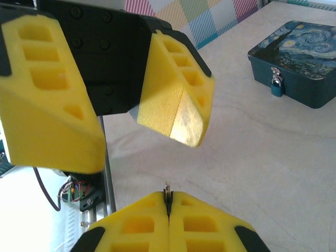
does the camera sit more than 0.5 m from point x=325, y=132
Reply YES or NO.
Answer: NO
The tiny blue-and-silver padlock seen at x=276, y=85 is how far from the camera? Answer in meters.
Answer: 0.42 m
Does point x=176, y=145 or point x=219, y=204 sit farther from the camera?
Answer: point x=176, y=145
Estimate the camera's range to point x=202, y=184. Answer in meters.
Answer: 0.39 m
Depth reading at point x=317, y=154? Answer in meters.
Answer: 0.33 m
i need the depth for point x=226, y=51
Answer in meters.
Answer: 0.63 m
